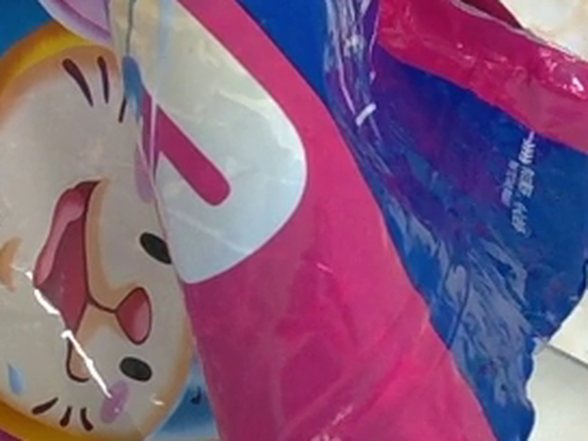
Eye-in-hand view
sensor-to-surface at [167, 336] distance: 0.149 m
spatial distance the surface at [65, 9] to the surface at [234, 143]: 0.059 m
the surface at [119, 273] camera range: 0.149 m
the surface at [65, 9] distance from lens: 0.143 m
distance between the surface at [119, 273] and the surface at [323, 273]: 0.062 m
